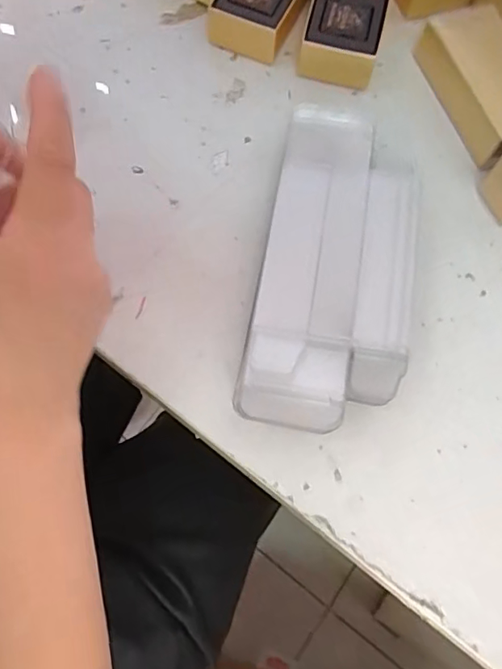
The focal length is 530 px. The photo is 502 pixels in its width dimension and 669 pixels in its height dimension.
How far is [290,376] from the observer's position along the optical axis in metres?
0.291

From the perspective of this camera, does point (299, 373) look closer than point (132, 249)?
Yes

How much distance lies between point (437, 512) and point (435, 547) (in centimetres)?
1.8

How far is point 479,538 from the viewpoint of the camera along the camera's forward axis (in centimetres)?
29.7

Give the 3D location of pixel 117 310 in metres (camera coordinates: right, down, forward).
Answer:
(-0.082, -0.015, 0.328)

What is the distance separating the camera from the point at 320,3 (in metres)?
0.375

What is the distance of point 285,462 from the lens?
30.3 cm

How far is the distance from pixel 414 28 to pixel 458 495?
13.83 inches

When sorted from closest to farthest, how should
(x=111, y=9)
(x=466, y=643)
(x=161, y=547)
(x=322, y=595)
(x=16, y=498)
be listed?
(x=16, y=498), (x=466, y=643), (x=111, y=9), (x=161, y=547), (x=322, y=595)

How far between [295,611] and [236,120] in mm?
835

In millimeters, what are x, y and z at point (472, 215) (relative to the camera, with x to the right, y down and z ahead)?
(149, -80, 357)

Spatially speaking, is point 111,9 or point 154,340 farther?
point 111,9

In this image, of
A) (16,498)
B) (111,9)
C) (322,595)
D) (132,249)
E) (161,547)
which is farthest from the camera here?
(322,595)

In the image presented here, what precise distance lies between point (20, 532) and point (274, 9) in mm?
367

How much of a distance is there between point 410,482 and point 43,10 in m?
0.443

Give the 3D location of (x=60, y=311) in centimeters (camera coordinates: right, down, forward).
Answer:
(-8.0, -1.0, 22.4)

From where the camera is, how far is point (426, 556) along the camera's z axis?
0.292 metres

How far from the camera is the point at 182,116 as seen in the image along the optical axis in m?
0.376

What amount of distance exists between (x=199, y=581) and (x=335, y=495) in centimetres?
22.8

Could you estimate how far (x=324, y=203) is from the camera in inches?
12.89

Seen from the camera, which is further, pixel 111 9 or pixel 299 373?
pixel 111 9

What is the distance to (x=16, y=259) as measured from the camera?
0.697 feet

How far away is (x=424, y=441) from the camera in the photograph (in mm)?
311
